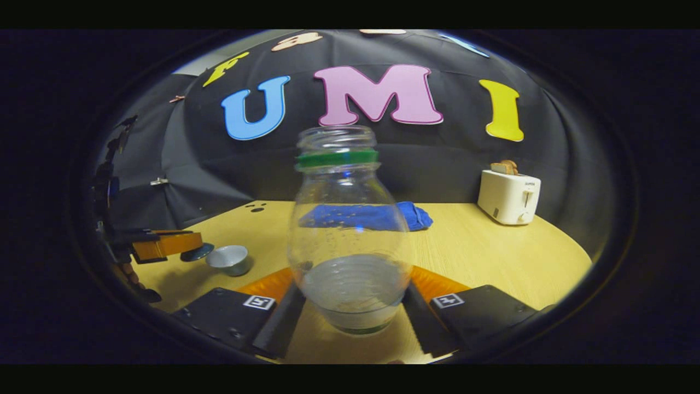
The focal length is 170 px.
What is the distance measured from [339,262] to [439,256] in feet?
0.818

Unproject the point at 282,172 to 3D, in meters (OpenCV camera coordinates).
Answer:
(-0.249, -0.156, 0.556)

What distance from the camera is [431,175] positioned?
19.86 inches

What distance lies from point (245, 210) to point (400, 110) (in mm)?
673

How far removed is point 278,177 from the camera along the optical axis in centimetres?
56.8

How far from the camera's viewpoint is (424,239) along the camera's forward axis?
1.026 feet

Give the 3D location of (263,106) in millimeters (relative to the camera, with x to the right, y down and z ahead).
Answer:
(-298, -405, 385)

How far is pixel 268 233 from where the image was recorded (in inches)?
14.78

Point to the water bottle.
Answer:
[348,241]

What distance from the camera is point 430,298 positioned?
0.078m

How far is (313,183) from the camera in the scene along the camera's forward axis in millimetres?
79

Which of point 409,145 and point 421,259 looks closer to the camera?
point 421,259

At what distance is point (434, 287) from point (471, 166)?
0.582m

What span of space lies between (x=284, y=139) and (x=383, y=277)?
1.855ft

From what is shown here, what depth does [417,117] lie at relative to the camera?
1.306 feet

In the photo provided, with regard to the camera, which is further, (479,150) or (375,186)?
(479,150)

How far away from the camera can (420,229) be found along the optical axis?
360mm

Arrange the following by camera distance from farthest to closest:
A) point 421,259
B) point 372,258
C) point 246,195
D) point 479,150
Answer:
point 246,195 > point 479,150 > point 421,259 > point 372,258
